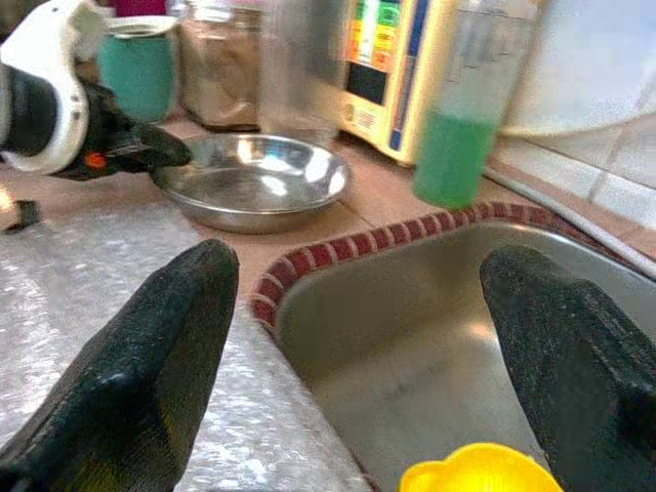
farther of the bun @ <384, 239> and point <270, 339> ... not in frame
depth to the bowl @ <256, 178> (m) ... 0.371
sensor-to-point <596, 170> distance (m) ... 0.425
